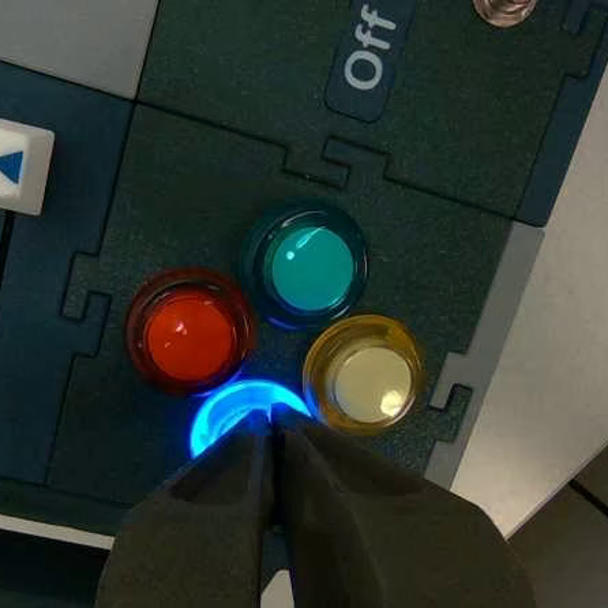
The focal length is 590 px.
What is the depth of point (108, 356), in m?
0.149
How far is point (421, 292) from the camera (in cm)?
15.4
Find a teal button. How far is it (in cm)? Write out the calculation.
Pixel: (312, 265)
Edges: (270, 269), (353, 269)
Apparent size = 353 - 270 = 83 px
True size ~ 2.0 cm
Depth = focal length * true size / apparent size = 590 * 2.0 / 83 = 14.2 cm
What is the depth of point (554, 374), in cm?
25.7
